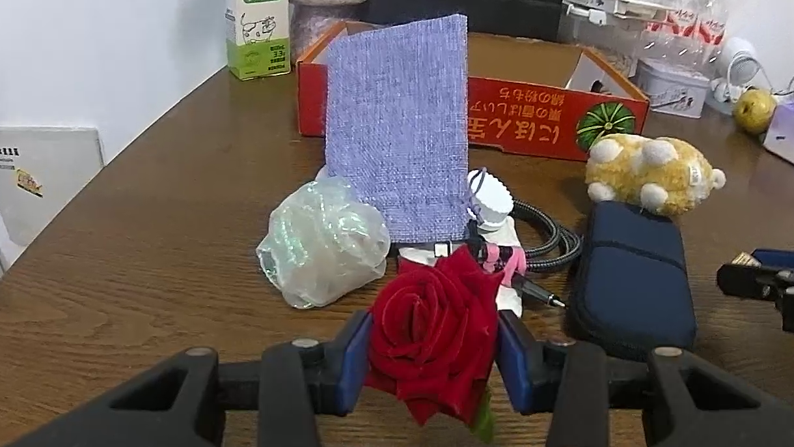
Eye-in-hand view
### For the yellow plush toy and the iridescent plastic wrap seen at (327, 242), which is farther from the camera?
The yellow plush toy.

### Tell me the width of the iridescent plastic wrap seen at (327, 242) in the real world.
Around 6.9 centimeters.

